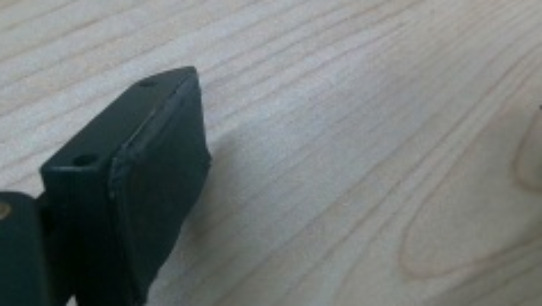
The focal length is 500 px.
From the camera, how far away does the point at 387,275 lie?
9.6 centimetres

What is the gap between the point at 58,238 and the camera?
69 millimetres

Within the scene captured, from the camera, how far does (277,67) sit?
114mm

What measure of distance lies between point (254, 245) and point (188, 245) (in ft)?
0.043

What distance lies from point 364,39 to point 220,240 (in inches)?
2.18

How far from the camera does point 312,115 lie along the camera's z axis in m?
0.109

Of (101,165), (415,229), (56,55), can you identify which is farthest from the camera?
(56,55)

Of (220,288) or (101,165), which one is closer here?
(101,165)

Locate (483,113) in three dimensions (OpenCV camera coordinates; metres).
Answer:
(0.047, -0.009, 0.104)

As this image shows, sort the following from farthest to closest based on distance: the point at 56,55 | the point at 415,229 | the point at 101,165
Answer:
the point at 56,55 > the point at 415,229 > the point at 101,165

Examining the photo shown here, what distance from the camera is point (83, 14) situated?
0.126 metres

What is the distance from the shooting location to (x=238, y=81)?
0.114m

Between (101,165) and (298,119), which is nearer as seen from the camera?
(101,165)

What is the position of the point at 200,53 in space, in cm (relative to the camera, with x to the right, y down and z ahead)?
(-1.6, -2.3, 11.8)

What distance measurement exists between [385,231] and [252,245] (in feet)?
0.087

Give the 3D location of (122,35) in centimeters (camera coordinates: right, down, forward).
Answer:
(-3.5, -2.8, 12.3)

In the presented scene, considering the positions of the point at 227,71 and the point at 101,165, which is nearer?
the point at 101,165

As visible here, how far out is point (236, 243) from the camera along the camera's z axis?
10.3 centimetres

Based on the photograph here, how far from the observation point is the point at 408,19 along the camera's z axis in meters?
0.114

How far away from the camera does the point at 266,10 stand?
4.72 inches

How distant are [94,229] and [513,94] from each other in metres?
0.088

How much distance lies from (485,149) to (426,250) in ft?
0.084
